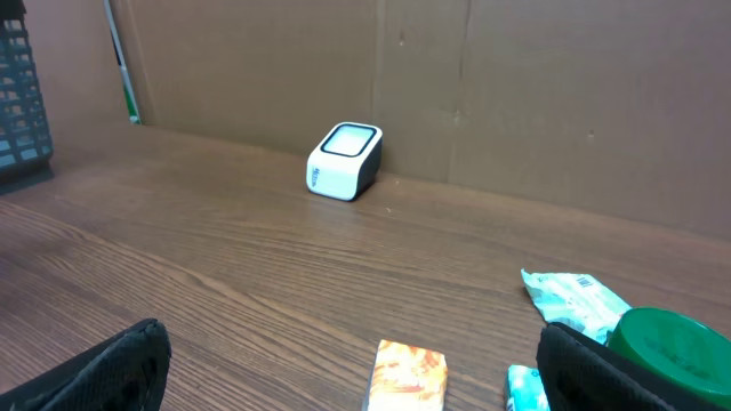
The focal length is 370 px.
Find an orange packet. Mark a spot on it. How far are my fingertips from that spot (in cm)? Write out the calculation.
Where the fingertips would meet: at (361, 340), depth ~ 9.5 cm
Orange packet: at (407, 384), depth ~ 25.8 cm
Ahead = object depth - fingertip depth = 25.8 - 9.5 = 16.3 cm
Right of the fingertips ~ 3.2 cm
Down from the fingertips ~ 9.1 cm
Distance = sqrt(ahead**2 + right**2 + down**2) = sqrt(16.3**2 + 3.2**2 + 9.1**2) = 18.9 cm
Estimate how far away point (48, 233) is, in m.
0.472
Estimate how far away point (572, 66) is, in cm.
49.2
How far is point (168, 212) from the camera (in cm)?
52.7
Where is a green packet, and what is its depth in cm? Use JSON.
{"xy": [523, 386], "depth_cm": 26.0}
